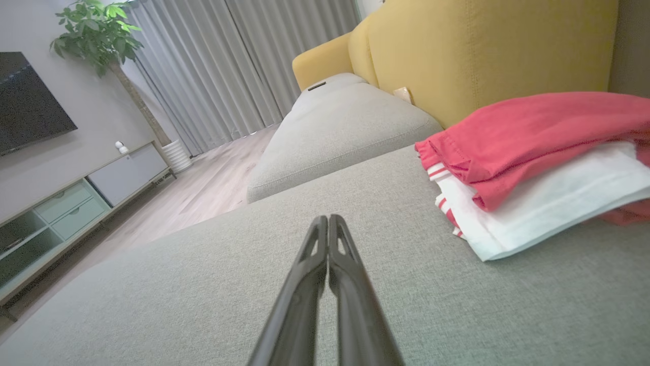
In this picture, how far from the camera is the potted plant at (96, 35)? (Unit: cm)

The camera is 243.9 cm from the potted plant at (96, 35).

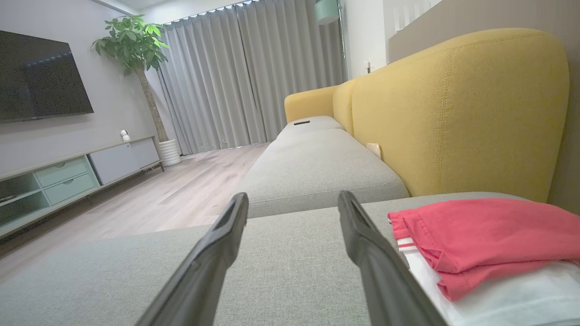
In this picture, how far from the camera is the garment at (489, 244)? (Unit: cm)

The camera is 19.7 cm from the garment at (489, 244).

